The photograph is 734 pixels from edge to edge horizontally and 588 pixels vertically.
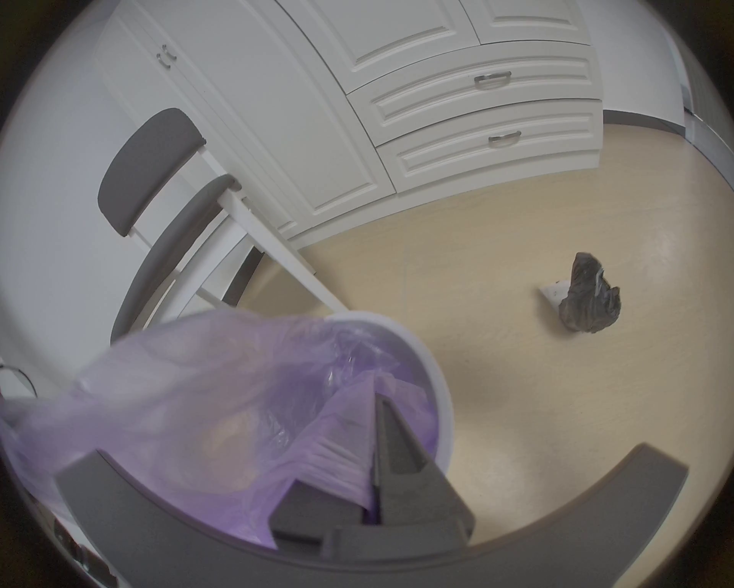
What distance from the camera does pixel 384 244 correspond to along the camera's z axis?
67.2 centimetres

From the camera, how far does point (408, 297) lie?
49.8 centimetres

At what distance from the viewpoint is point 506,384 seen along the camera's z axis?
0.284m

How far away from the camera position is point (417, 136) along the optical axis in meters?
0.489

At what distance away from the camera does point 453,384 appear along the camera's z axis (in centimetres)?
33.3

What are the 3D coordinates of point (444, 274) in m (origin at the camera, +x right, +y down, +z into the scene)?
(0.194, -0.050, 0.482)

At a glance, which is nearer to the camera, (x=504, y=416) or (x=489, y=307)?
(x=504, y=416)

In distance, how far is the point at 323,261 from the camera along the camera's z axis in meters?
0.802

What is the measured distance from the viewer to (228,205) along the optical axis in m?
0.239

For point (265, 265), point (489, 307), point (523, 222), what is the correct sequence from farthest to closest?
point (265, 265) > point (523, 222) > point (489, 307)

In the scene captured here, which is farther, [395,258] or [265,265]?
[265,265]

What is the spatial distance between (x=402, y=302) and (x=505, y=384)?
0.958 ft

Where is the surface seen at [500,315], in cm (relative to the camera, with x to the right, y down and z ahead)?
(27.0, 4.2, 35.5)

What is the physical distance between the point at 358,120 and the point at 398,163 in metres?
0.187

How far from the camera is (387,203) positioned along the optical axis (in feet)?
2.367

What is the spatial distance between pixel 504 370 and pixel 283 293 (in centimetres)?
80.8

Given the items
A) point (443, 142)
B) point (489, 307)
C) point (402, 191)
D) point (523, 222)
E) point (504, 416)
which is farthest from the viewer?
point (402, 191)

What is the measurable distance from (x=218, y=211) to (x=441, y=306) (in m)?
0.460

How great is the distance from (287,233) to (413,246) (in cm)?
62.3

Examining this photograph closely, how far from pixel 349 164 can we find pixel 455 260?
1.539 ft

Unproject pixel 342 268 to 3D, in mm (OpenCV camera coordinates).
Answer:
(-88, -92, 705)

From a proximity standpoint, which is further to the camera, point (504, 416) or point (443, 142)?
point (443, 142)

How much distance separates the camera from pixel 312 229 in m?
0.866
